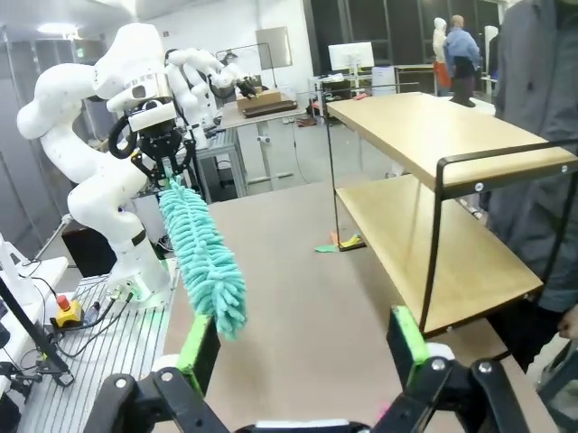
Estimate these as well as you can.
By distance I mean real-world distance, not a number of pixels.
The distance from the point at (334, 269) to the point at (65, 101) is 80.6 cm.
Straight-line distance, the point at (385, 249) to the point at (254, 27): 712.5 cm.
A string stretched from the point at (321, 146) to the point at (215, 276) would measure 404.2 cm.
